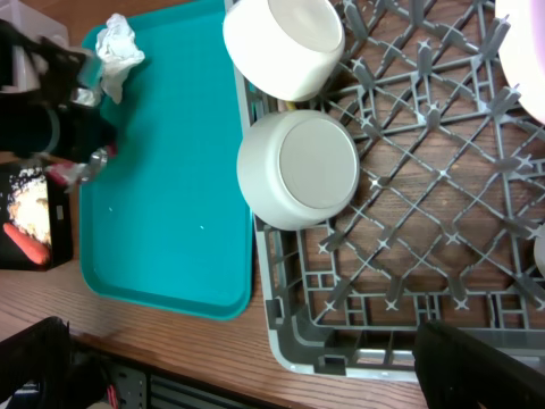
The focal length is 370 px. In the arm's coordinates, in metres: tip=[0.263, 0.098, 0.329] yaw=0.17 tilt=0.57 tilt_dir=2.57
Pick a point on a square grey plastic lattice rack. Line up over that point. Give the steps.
Square grey plastic lattice rack: at (420, 256)
Where the gripper would land: (374, 221)
Offset right in the picture ≈ 0.045 m
Offset up in the picture ≈ -0.033 m
Picture right, in the arm's axes = (cos(yaw), sin(yaw)) = (cos(0.17), sin(0.17)) = (0.986, 0.169)
Picture up, in the arm's axes = (-sin(yaw), cos(yaw)) = (-0.169, 0.986)
Move = offset right · picture right + offset up · picture up = 0.045 · (0.986, 0.169) + (-0.033) · (-0.169, 0.986) = (0.050, -0.025) m
Target = tip + move = (0.263, 0.098) + (0.050, -0.025) = (0.313, 0.073) m
Distance to move = √(0.050² + (-0.025)²) = 0.056 m
Lined up already (within 0.02 m)? 0.056 ≥ 0.02, so no
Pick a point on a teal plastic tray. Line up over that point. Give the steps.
Teal plastic tray: at (166, 217)
Where the gripper would land: (374, 221)
Offset right in the picture ≈ -0.282 m
Offset up in the picture ≈ -0.009 m
Picture right, in the arm's axes = (cos(yaw), sin(yaw)) = (cos(0.17), sin(0.17)) = (0.986, 0.169)
Picture up, in the arm's axes = (-sin(yaw), cos(yaw)) = (-0.169, 0.986)
Move = offset right · picture right + offset up · picture up = -0.282 · (0.986, 0.169) + (-0.009) · (-0.169, 0.986) = (-0.277, -0.057) m
Target = tip + move = (0.263, 0.098) + (-0.277, -0.057) = (-0.014, 0.041) m
Distance to move = √((-0.277)² + (-0.057)²) = 0.283 m
Lined up already (within 0.02 m)? 0.283 ≥ 0.02, so no
